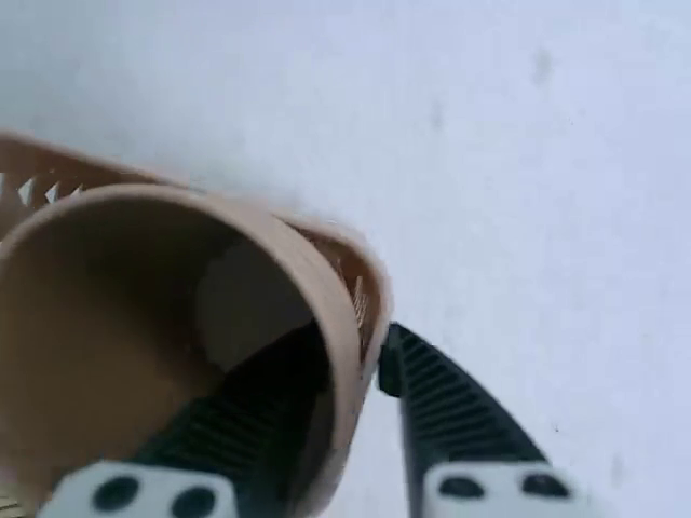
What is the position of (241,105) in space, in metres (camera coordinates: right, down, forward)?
(-0.064, -0.086, 0.273)

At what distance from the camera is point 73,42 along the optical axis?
10.66 inches

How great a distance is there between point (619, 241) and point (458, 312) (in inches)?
3.94

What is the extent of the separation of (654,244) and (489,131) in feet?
0.374

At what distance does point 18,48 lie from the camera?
10.63 inches

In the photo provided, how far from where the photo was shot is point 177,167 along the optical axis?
0.272 metres

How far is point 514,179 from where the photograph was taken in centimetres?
27.6

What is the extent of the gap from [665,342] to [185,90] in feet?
1.003

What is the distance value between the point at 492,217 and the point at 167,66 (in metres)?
0.201

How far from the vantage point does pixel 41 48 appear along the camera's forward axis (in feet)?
0.887

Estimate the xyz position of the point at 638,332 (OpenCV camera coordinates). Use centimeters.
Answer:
(16.0, 4.2, 27.7)

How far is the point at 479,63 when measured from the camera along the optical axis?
10.88 inches

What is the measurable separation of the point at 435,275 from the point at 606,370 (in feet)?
0.363

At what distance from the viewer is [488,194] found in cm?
27.6

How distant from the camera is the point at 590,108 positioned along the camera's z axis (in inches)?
10.92

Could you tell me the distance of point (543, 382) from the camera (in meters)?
0.276

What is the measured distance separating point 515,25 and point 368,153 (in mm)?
111

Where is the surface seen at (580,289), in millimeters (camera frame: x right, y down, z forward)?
(127, 17, 277)
